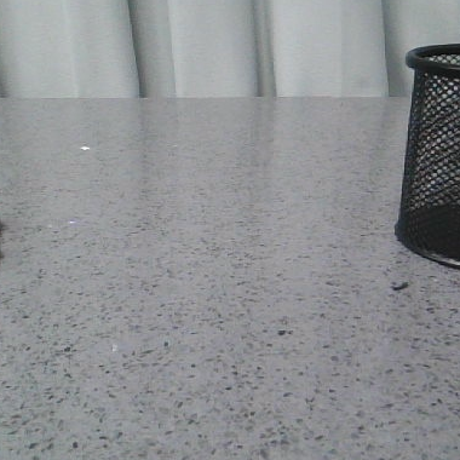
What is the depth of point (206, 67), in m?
0.66
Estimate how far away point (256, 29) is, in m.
0.70
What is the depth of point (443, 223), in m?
0.29
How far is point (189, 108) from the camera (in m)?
0.68
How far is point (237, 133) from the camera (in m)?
0.69
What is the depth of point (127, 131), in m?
0.69
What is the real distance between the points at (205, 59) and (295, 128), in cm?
12.9
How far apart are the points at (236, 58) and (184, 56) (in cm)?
5.7
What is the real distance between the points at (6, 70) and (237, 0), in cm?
28.7
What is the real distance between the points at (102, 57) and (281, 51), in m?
0.20
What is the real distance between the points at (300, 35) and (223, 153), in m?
0.16
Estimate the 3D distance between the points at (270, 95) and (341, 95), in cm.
9.9
